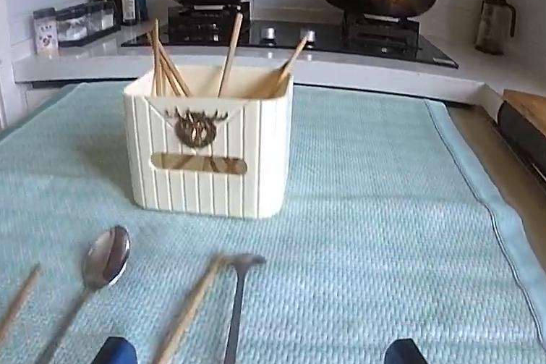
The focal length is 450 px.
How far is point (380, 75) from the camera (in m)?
0.80
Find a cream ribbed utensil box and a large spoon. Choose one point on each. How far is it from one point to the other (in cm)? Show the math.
Cream ribbed utensil box: pixel (211, 155), depth ≈ 42.0 cm
Large spoon: pixel (106, 257), depth ≈ 37.0 cm
Gap across the image ≈ 12.8 cm
Depth gap = 42.0 - 37.0 = 5.0 cm
Total distance = sqrt(gap across the image^2 + depth gap^2) = sqrt(12.8^2 + 5.0^2) = 13.7 cm
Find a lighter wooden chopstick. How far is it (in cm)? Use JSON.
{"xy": [22, 296], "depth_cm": 34.8}
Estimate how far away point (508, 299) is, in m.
0.35
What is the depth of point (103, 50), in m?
0.93
